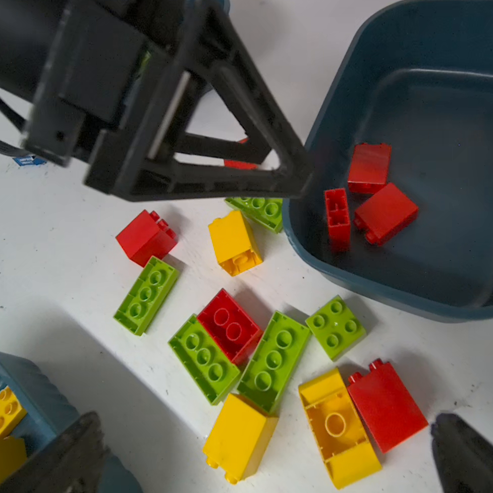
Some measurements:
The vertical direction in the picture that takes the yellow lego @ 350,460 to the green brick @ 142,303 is up.
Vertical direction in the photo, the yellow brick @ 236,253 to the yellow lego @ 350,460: down.
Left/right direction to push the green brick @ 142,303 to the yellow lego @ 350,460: right.
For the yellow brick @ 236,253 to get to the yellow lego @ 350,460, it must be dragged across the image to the right.
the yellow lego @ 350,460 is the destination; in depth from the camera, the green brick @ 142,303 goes closer
